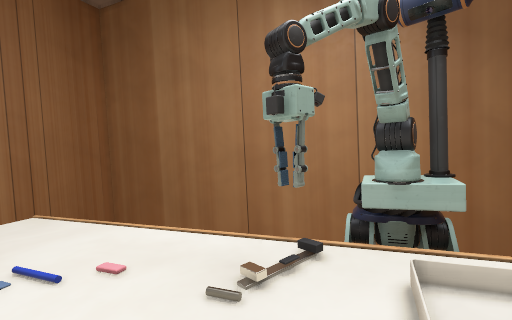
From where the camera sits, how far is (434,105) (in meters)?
0.908

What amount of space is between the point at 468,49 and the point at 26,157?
3.633 metres

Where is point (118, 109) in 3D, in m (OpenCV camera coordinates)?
(-1.580, -0.580, 3.169)

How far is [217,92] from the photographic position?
264.2cm

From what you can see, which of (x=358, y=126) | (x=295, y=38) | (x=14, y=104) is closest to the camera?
(x=295, y=38)

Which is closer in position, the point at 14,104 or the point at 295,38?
the point at 295,38

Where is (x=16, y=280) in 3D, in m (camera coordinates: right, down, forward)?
(-0.531, 0.267, 0.611)

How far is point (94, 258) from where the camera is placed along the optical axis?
718mm

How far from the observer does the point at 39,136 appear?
258.9 cm

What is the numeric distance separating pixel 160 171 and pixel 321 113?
70.79 inches

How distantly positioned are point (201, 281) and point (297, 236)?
6.426 ft

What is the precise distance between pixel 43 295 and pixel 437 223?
1.074 metres

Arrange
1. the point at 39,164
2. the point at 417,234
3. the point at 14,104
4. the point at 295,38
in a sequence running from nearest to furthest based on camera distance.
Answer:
1. the point at 295,38
2. the point at 417,234
3. the point at 14,104
4. the point at 39,164

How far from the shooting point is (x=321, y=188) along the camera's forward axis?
2307mm

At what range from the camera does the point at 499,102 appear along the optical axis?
181.2 cm

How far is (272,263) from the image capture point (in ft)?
2.077

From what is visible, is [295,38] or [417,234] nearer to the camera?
[295,38]

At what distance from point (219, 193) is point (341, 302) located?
2296 mm

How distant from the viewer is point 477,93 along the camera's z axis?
1.855m

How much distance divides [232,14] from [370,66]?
2.099 metres

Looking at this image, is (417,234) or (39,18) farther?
(39,18)

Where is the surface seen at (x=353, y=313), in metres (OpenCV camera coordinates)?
(0.153, 0.241, 0.433)

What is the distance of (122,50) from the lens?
121.59 inches
